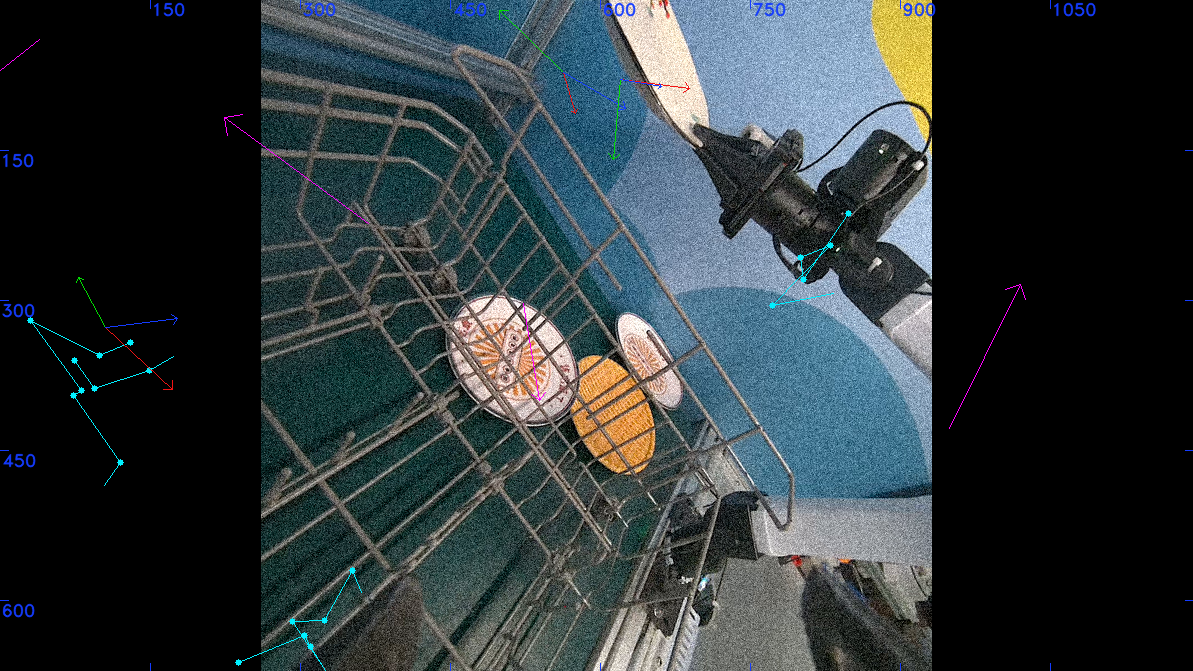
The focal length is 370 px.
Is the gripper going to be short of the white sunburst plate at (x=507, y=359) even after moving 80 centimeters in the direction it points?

no

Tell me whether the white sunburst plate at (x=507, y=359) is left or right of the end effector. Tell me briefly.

For the white sunburst plate at (x=507, y=359), it's left.

